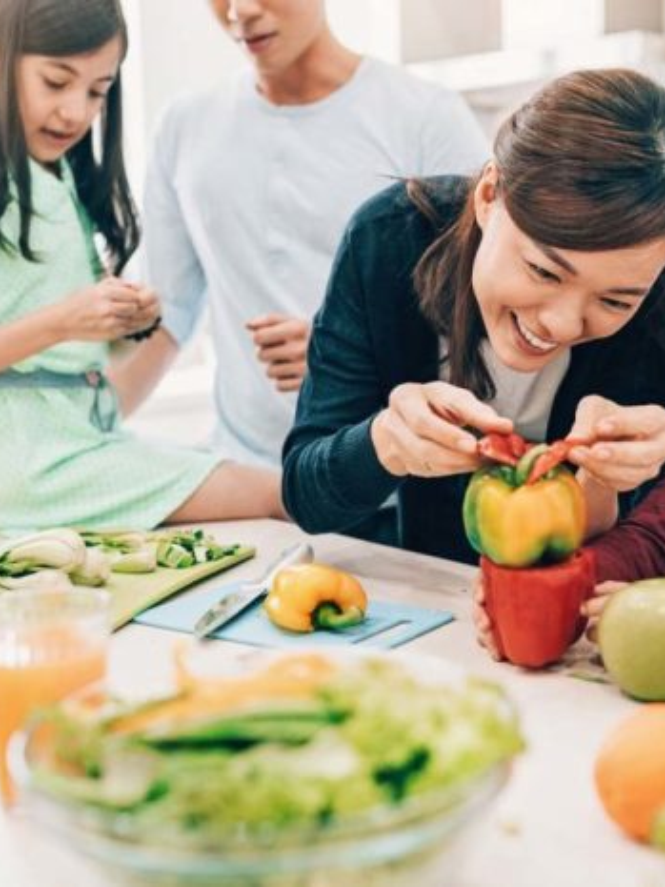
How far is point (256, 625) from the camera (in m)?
1.21
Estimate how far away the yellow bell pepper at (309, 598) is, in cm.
118.8
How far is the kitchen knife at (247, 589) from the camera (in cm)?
125.7
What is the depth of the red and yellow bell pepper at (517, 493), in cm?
108.4
